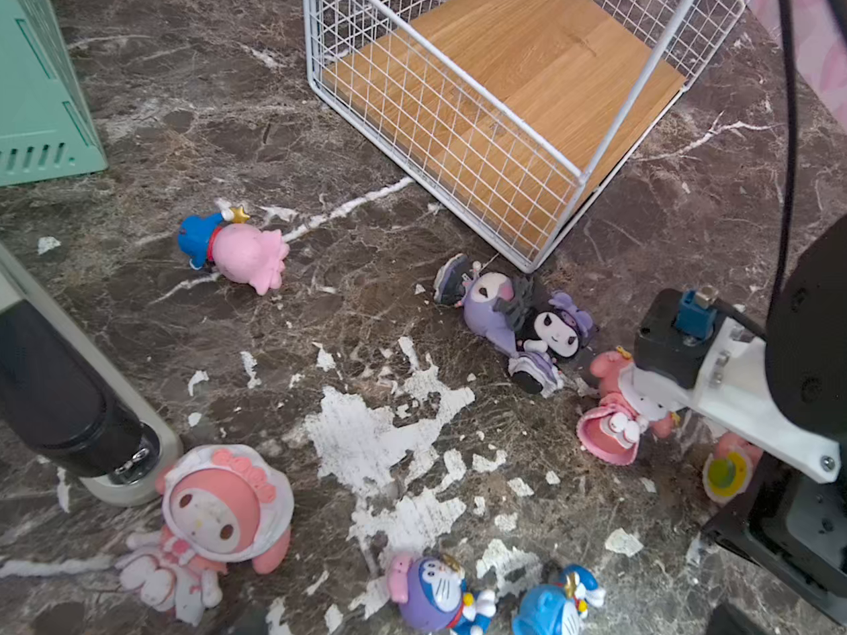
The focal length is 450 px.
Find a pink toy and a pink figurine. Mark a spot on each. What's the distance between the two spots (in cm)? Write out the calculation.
Pink toy: pixel (228, 498), depth: about 17.8 cm
Pink figurine: pixel (246, 252), depth: about 23.2 cm
Difference across the image: about 10.6 cm
Depth difference = 23.2 - 17.8 = 5.4 cm
Distance = sqrt(difference across the image^2 + depth difference^2) = sqrt(10.6^2 + 5.4^2) = 11.9 cm
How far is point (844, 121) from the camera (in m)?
0.59
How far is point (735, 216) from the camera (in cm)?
40.3
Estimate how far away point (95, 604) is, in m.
0.18
